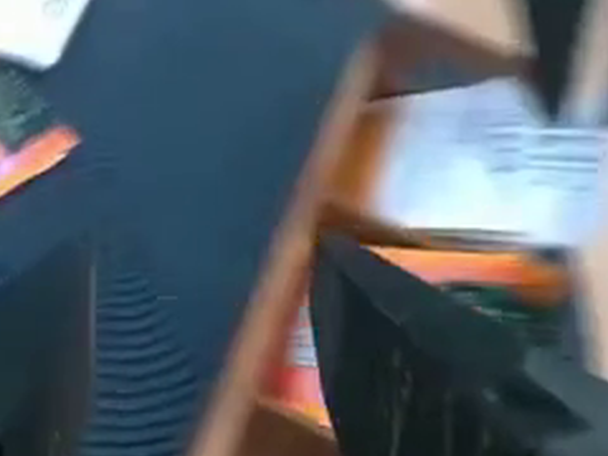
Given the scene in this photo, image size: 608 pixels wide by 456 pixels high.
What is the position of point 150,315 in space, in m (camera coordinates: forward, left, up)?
(0.303, 0.057, -0.032)

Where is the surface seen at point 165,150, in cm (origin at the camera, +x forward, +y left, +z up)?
(33.6, 5.7, 3.2)

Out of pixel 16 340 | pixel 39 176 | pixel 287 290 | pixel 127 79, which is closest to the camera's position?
pixel 16 340

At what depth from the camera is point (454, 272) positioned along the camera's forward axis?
0.282m

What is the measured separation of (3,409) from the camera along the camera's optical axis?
0.063m

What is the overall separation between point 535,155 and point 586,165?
0.016m

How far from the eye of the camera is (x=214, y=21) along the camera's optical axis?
0.374 meters

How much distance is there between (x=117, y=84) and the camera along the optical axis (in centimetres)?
34.1

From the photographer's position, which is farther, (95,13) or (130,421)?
(95,13)

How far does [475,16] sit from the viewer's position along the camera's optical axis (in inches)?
17.04

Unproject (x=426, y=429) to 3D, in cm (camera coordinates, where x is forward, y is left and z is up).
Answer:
(8.1, -1.0, -1.8)

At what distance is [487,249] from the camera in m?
0.292

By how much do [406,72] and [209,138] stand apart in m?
0.084

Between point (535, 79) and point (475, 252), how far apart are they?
2.39 inches

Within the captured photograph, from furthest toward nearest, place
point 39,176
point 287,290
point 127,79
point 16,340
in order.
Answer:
point 127,79 → point 39,176 → point 287,290 → point 16,340

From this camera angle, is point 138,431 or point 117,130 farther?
point 117,130

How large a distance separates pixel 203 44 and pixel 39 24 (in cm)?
7.5

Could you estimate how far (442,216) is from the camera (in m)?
0.305

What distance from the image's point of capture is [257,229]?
0.334 m

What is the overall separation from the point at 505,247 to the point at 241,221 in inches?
3.88

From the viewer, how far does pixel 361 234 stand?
299 millimetres

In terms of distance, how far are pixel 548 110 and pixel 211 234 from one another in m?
0.130

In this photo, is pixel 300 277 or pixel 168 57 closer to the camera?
pixel 300 277
